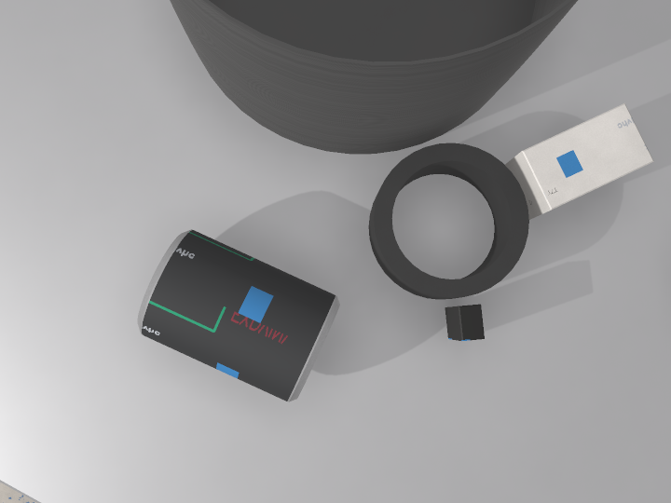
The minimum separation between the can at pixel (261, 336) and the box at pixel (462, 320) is 0.073 meters.
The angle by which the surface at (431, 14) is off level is 0 degrees.
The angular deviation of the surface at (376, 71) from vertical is 0 degrees.
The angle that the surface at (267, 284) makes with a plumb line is 48 degrees.
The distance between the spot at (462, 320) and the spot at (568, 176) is 0.112 meters.
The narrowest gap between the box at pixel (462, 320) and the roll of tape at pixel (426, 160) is 0.005 meters.
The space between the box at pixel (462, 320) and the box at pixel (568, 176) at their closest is 0.072 meters.
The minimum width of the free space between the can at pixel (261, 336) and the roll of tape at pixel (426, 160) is 0.038 meters.
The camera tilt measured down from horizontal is 85 degrees.
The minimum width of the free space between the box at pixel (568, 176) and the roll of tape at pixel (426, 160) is 0.007 meters.
